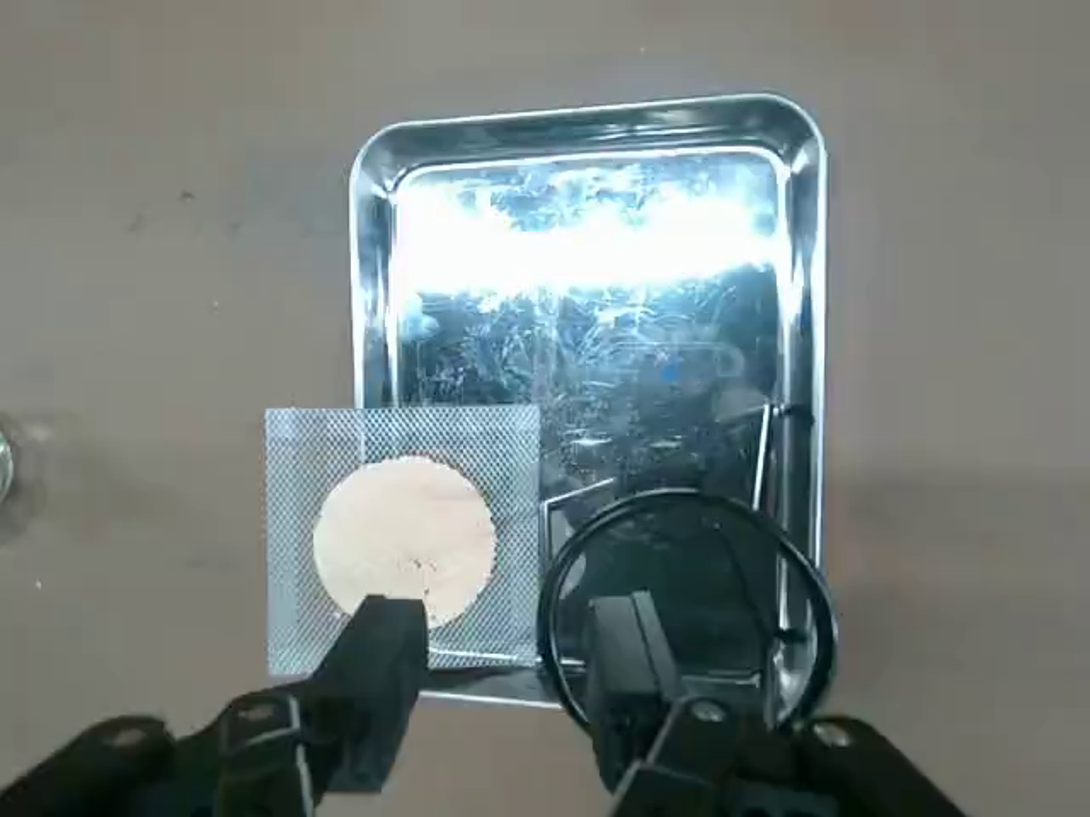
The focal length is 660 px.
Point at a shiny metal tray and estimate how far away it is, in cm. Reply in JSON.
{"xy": [610, 268], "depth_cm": 29.6}
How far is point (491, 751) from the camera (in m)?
0.327
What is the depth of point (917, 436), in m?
0.277
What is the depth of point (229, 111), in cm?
32.8
